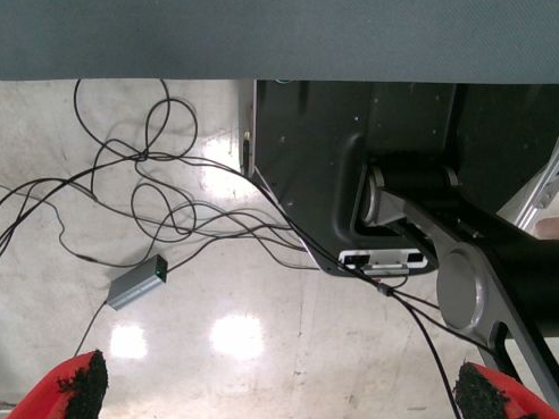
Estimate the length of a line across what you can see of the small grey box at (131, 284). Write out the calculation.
Physical size: about 21.8 cm
Opposite edges: (107, 299), (166, 264)
Apparent size = sqrt((166 - 107)^2 + (299 - 264)^2) = 69 px
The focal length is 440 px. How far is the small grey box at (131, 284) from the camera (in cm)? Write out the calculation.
Depth = focal length * physical size / apparent size = 440 * 21.8 / 69 = 139.0 cm
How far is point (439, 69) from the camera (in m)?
0.203
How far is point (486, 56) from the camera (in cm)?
20.1
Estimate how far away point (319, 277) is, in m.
1.533
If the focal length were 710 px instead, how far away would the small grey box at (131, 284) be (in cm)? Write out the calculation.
Depth = focal length * physical size / apparent size = 710 * 21.8 / 69 = 224.3 cm
